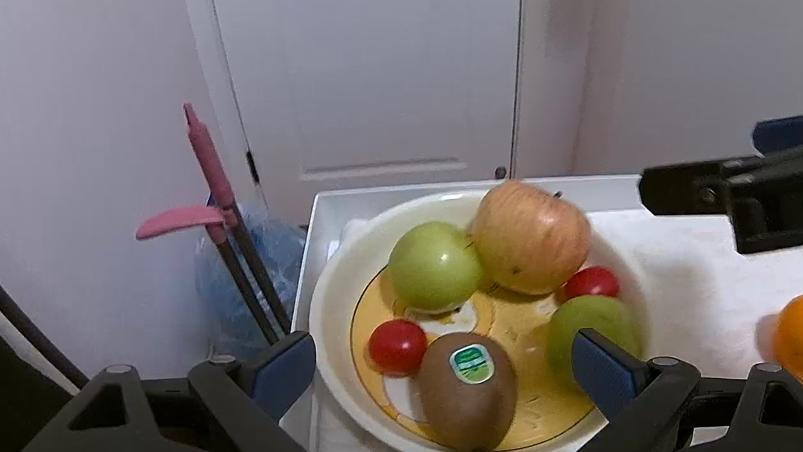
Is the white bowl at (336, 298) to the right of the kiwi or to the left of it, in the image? left
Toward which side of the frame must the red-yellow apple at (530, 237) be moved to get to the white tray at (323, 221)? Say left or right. left
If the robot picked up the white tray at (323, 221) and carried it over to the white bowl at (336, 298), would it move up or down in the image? down
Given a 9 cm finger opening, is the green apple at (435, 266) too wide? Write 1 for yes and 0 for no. 0
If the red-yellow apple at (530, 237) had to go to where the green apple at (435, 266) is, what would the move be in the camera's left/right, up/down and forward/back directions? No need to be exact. left: 5 cm, then down: 2 cm, then forward: 1 cm
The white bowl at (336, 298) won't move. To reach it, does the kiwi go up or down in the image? up
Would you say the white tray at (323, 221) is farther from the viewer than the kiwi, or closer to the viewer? farther
